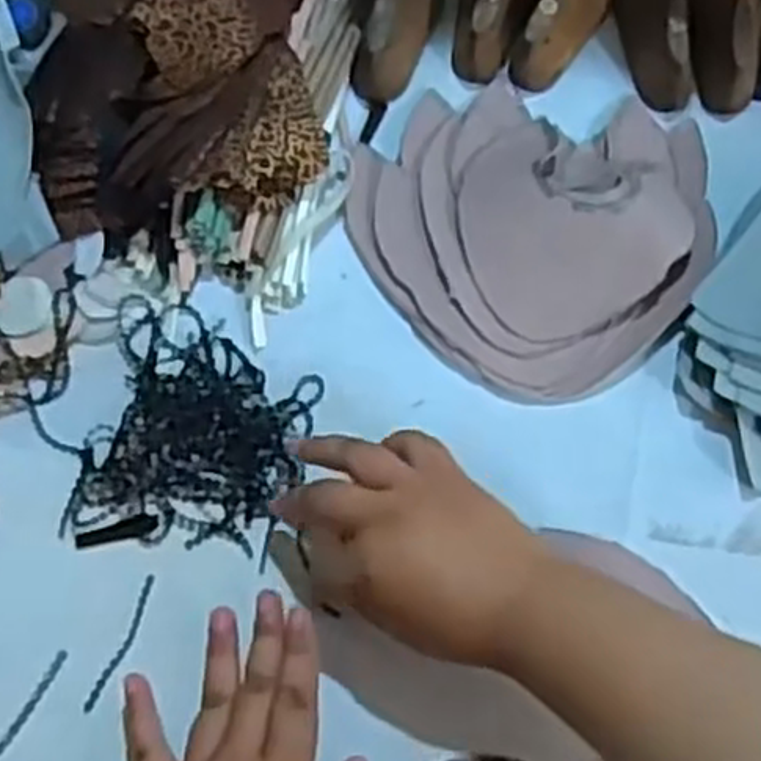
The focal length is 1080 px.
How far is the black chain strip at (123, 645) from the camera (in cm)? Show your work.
Endpoints: (155, 575), (87, 714)
Actual span ≈ 8.0 cm
Span in pixels = sqrt((155 - 87)^2 + (714 - 575)^2) = 155 px
Distance = focal length * actual span / span in pixels = 1080 * 8.0 / 155 = 55.7 cm
